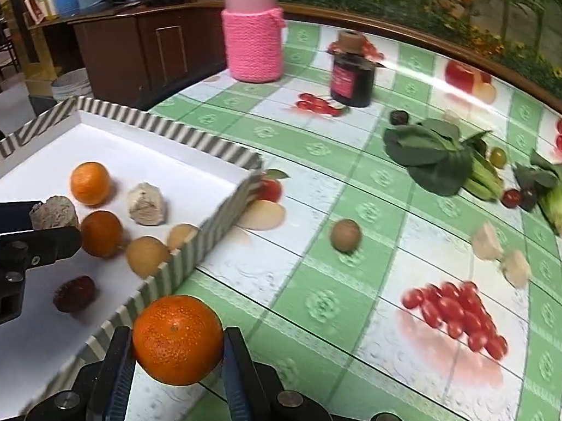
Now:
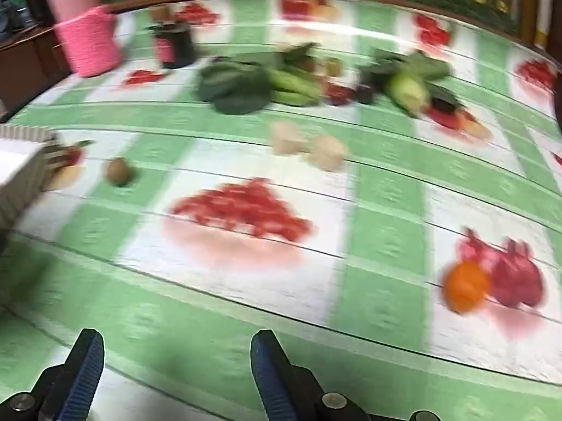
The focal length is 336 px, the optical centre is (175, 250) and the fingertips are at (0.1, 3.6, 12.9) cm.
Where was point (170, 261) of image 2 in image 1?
[410, 364]
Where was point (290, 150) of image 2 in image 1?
[489, 256]
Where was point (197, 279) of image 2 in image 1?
[432, 388]
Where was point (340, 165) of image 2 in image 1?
[524, 284]
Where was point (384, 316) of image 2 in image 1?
out of view
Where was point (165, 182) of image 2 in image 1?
[391, 263]
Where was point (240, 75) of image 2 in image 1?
[446, 153]
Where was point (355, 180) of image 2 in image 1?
[529, 299]
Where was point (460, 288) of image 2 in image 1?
out of view
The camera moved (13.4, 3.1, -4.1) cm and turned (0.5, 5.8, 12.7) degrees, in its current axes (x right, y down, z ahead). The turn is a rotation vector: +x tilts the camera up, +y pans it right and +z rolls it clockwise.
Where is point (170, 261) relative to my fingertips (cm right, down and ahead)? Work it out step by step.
In image 1: (410, 364)
Lens distortion: too large to triangulate
Depth ~ 20.6 cm
Right of the camera = (x - centre x) * depth / focal length = (170 - 175) * 20.6 / 336 = -0.3 cm
Down from the camera = (y - centre y) * depth / focal length = (261 - 250) * 20.6 / 336 = 0.7 cm
Offset = (right, down, depth) - fingertips = (-0.3, 0.7, 20.6) - (0.1, 3.6, 12.9) = (-0.4, -2.9, 7.7) cm
If I closed now, would that point be between the fingertips? no
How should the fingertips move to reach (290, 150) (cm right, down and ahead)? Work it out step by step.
In image 1: (489, 256)
Lens distortion: too large to triangulate
Depth ~ 23.9 cm
Right of the camera ~ 8.8 cm
Down from the camera ~ -7.6 cm
Offset = (right, down, depth) - fingertips = (8.8, -7.6, 23.9) - (0.1, 3.6, 12.9) = (8.7, -11.2, 11.0) cm
If I closed now, would that point be between the fingertips? no
